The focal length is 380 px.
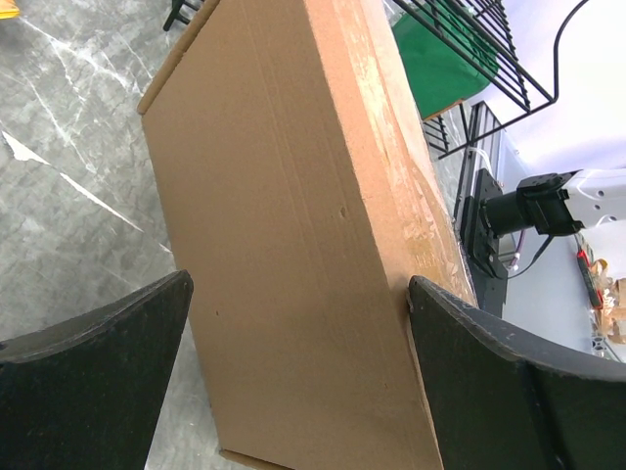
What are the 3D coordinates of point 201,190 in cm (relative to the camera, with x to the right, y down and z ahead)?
(-6.9, -2.9, 23.9)

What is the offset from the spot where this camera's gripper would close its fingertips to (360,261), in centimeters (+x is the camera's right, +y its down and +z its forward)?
(2.5, -0.8, 0.2)

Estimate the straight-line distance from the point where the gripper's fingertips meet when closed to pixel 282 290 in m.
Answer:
0.042

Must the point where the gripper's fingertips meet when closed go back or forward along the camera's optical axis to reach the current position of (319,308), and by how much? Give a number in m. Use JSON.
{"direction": "forward", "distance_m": 0.022}

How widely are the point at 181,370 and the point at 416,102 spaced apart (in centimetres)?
40.9

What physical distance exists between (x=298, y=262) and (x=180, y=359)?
0.145 metres

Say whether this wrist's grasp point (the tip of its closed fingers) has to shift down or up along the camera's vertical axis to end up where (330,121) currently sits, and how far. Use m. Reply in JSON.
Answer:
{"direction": "up", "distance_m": 0.064}

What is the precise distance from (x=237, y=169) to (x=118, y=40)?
190mm

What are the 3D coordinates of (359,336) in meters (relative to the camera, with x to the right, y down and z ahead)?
(0.019, 0.040, 0.156)

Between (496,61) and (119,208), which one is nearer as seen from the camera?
(119,208)

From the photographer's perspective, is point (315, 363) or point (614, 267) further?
point (614, 267)

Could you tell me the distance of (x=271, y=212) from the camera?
7.41 inches

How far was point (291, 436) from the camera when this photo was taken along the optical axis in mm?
204

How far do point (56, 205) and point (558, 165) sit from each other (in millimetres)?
932

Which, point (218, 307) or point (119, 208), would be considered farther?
point (119, 208)

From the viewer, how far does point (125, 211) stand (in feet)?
0.887

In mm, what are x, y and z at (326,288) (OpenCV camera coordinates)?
(6, 22, 166)

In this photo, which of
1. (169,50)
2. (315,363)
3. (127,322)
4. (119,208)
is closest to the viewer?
(127,322)

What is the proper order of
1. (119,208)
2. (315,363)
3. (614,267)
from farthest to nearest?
1. (614,267)
2. (119,208)
3. (315,363)

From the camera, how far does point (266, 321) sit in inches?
8.03

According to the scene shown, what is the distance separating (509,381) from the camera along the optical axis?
2.82 inches

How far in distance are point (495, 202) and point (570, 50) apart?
0.322 meters

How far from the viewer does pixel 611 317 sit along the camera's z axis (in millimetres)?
907

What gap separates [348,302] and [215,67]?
147 mm

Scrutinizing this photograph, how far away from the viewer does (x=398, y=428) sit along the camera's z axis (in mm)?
149

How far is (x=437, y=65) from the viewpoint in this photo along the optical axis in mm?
440

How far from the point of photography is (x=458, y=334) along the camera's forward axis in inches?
3.82
